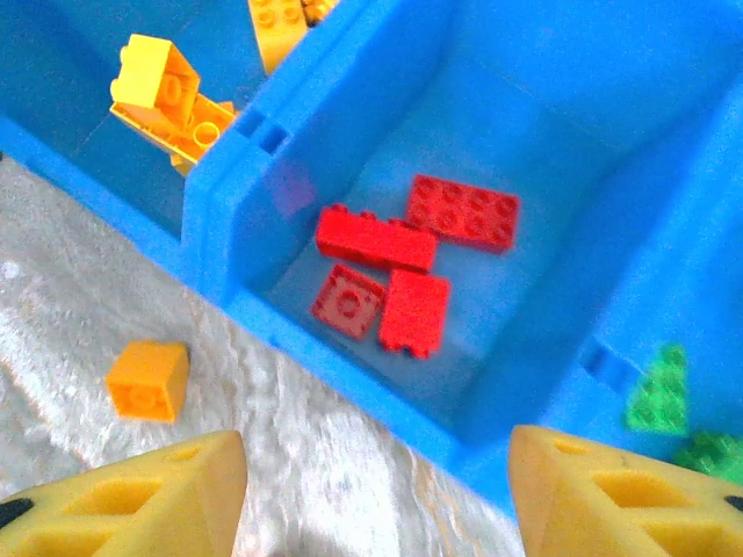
approx. length of the glossy hollow-bottomed red brick near 476,217 (cm) = 6
the blue bin near 592,109 depth (from camera) (cm) = 28
gripper opening for the glossy hollow-bottomed red brick near 476,217 (cm) = 3
the glossy hollow-bottomed red brick near 476,217 distance from viewpoint (cm) = 26
